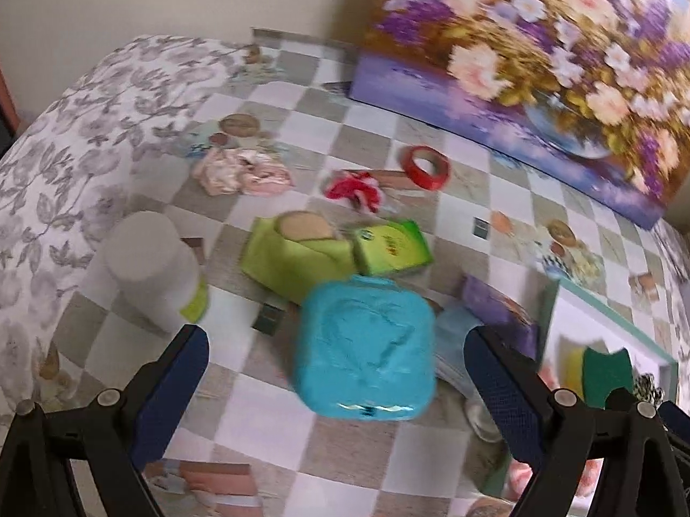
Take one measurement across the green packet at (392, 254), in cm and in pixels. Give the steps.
Actual size ≈ 4.8 cm
Opposite edges: (385, 222), (397, 273)
Size in pixels = sqrt((397 - 385)^2 + (273 - 222)^2) = 52 px
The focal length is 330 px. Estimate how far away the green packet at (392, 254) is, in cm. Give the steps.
Distance = focal length * actual size / size in pixels = 330 * 4.8 / 52 = 30.5 cm
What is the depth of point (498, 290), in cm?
30.4
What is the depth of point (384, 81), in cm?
39.7
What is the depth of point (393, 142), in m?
0.392
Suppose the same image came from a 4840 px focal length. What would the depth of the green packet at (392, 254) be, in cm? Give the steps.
Distance = focal length * actual size / size in pixels = 4840 * 4.8 / 52 = 446.8 cm
